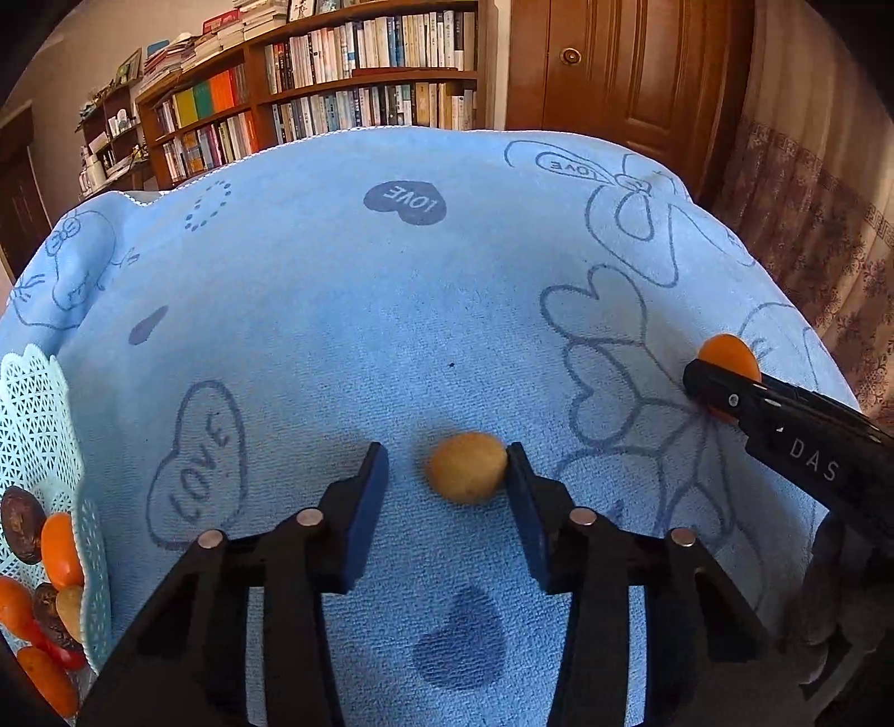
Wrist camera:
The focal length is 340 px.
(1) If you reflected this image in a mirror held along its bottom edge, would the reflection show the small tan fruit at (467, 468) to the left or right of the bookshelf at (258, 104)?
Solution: Right.
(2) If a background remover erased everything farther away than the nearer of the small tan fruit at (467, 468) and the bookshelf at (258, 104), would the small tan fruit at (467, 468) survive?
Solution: Yes.
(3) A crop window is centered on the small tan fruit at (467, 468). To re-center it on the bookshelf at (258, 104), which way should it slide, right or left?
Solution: Left.
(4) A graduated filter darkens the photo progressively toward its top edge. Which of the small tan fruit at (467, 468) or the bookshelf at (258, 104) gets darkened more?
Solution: The bookshelf.
